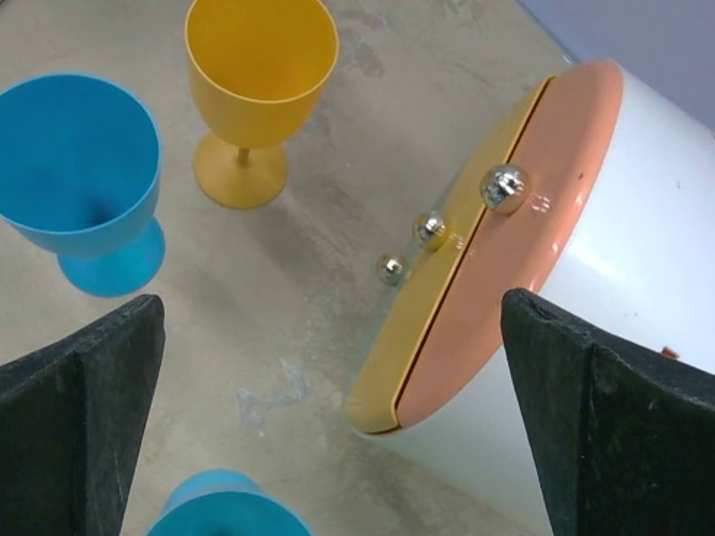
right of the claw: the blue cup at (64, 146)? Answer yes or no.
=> no
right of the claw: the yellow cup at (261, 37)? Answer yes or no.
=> no
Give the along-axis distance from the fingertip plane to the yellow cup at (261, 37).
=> 0.237 m
